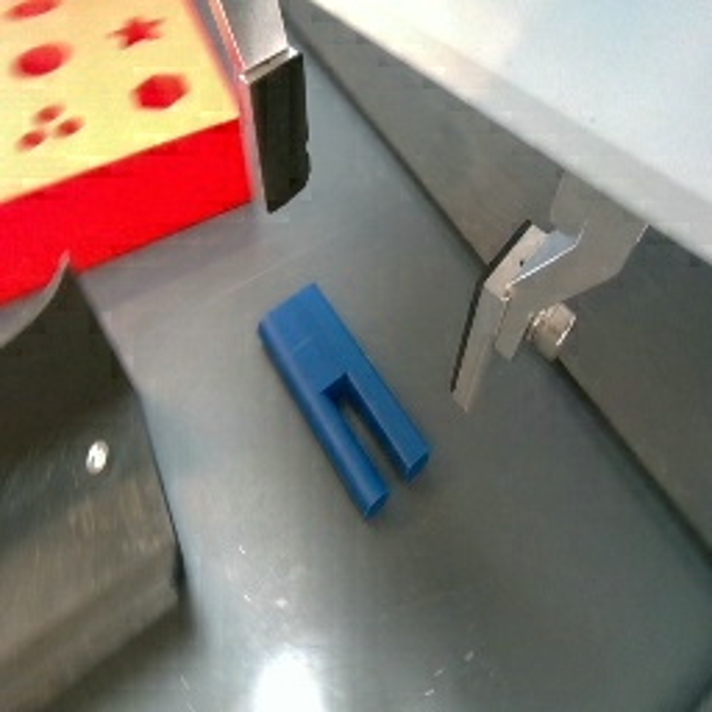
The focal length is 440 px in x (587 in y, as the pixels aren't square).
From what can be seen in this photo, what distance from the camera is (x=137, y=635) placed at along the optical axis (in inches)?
7.13

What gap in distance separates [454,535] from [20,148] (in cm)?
28.9

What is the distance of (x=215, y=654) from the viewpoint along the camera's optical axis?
0.584 ft

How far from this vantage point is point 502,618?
18.4 centimetres

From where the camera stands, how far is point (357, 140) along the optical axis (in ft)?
1.109

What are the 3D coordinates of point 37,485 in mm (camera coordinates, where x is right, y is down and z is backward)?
(-146, 46, -203)

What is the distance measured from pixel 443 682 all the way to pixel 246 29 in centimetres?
18.9

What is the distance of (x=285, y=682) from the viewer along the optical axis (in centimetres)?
17.4

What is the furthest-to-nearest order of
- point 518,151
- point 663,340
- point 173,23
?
point 173,23, point 518,151, point 663,340

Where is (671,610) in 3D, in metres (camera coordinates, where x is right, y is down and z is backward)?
(0.140, 0.082, -0.186)

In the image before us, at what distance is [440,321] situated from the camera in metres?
0.257

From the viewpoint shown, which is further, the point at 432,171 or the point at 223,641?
the point at 432,171

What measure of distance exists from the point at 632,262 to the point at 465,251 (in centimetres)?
9.6

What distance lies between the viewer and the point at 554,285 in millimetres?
96

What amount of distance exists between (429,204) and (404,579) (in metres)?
0.193

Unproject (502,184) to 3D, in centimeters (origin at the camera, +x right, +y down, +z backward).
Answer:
(9.4, -7.8, -26.2)

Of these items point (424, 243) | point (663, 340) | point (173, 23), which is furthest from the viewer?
point (173, 23)

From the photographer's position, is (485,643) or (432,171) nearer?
(485,643)

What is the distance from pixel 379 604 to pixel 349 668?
0.075ft

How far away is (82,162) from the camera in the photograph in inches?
9.65

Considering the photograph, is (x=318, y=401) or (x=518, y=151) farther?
(x=518, y=151)

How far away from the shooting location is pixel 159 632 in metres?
0.182

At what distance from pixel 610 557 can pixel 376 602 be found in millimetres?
108
